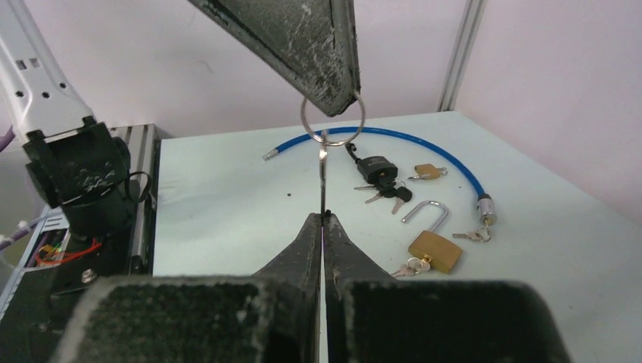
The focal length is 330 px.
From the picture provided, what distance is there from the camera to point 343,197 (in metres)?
0.52

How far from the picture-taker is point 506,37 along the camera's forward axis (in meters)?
0.69

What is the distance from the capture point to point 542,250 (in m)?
0.45

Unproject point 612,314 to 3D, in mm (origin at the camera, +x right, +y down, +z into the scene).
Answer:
(332, 152, 371)

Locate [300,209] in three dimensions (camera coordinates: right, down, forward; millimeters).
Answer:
(-34, 40, 485)

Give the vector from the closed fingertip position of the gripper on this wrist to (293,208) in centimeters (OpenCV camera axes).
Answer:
(-4.5, 2.1, 33.9)

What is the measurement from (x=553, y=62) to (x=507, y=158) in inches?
7.58

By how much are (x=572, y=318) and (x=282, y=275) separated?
0.43 metres

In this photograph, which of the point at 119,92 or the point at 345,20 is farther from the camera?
the point at 119,92

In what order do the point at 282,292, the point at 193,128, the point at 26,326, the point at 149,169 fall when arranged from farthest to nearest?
the point at 193,128
the point at 149,169
the point at 26,326
the point at 282,292

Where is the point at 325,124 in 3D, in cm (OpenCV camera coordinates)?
(0.5, -13.0, 72.7)

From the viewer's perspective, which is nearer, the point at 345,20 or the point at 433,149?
the point at 345,20

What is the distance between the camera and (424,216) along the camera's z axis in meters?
0.49

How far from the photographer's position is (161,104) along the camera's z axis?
0.65m

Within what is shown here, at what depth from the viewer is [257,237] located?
0.44 meters

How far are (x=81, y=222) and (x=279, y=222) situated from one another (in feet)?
0.77

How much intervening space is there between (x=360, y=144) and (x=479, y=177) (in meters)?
0.23

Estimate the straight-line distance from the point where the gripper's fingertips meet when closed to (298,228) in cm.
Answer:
31.1

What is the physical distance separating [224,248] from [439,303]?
413mm

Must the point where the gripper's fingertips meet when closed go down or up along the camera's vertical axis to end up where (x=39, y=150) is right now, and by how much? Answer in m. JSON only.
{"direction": "up", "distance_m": 0.048}

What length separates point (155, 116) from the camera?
663mm

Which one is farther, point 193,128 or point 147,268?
point 193,128

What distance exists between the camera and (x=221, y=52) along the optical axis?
63.4 cm

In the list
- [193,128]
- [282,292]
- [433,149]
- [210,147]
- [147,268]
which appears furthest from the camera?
[193,128]

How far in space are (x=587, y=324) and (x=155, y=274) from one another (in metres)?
0.49

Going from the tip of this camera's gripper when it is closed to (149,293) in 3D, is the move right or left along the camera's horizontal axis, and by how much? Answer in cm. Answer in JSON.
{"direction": "left", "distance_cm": 1.8}

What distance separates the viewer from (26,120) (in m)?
0.30
